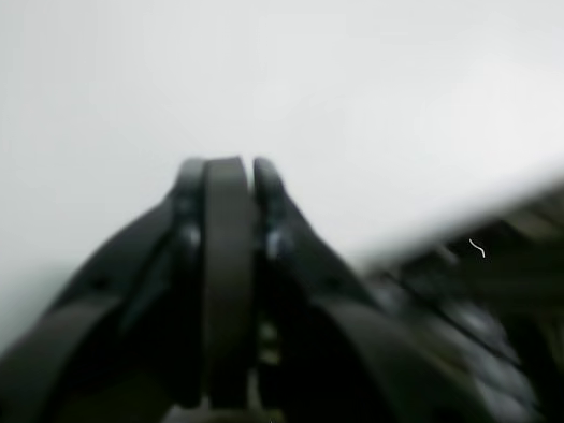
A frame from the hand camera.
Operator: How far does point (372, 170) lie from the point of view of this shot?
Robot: 176 millimetres.
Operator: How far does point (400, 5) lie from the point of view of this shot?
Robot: 183 millimetres.
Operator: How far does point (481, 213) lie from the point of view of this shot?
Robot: 174 millimetres.
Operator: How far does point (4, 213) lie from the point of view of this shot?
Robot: 174 millimetres.
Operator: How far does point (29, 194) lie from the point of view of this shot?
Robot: 175 millimetres.
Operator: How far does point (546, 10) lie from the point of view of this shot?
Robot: 181 millimetres.
